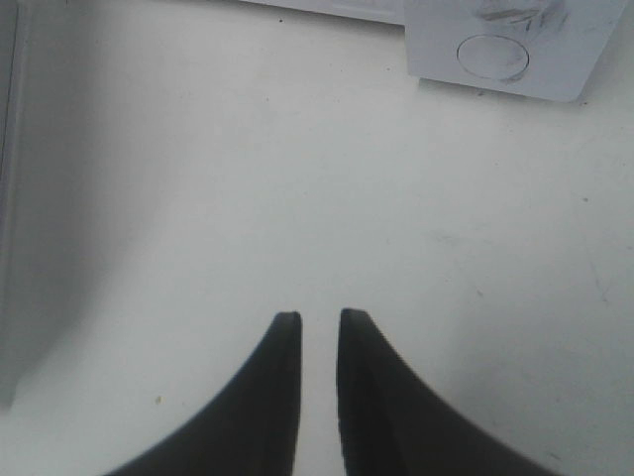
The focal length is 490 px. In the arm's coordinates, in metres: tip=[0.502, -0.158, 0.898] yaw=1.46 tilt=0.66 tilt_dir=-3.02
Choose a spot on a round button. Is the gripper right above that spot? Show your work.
Round button: at (491, 57)
Spot straight below the gripper: (361, 355)
Gap right in the picture ≈ 0.074 m
Gap up in the picture ≈ 0.149 m
Picture right, in the arm's axes = (cos(yaw), sin(yaw)) = (cos(1.46), sin(1.46)) = (0.111, 0.994)
Picture up, in the arm's axes = (-sin(yaw), cos(yaw)) = (-0.994, 0.111)
Move = gap right × picture right + gap up × picture up = 0.074 × (0.111, 0.994) + 0.149 × (-0.994, 0.111) = (-0.140, 0.090) m
Target = tip + move = (0.502, -0.158) + (-0.140, 0.090) = (0.362, -0.068) m
Distance to move = √((-0.140)² + 0.090²) = 0.166 m
Lined up (within 0.02 m)? 0.166 ≥ 0.02, so no
